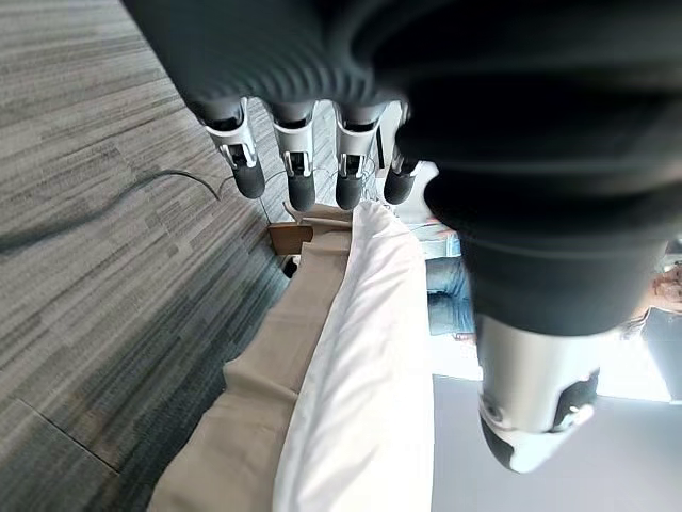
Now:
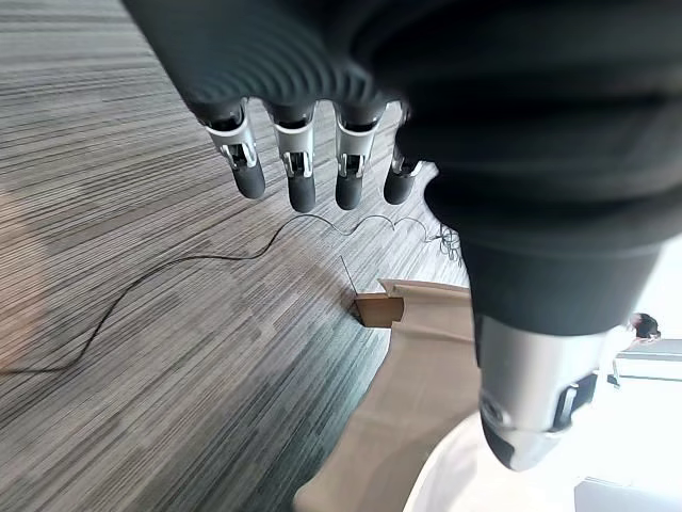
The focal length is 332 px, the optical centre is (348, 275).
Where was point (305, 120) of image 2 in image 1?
on the gripper
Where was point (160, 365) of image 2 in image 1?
[76, 270]
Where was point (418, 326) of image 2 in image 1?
[325, 246]
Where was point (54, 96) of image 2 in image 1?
out of view
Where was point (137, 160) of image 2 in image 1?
[33, 51]
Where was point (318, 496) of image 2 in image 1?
[243, 367]
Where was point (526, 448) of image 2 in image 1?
on the gripper
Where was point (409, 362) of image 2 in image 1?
[318, 271]
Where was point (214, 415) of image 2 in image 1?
[136, 321]
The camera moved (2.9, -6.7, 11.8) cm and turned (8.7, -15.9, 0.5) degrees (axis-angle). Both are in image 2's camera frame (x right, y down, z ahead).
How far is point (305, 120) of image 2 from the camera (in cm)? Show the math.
Match in image 1: it moves with the camera, so can't triangulate
Depth ≈ 13.0 cm
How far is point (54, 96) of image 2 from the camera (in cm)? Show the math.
Match in image 1: out of view, so can't triangulate
Depth ≈ 52.6 cm
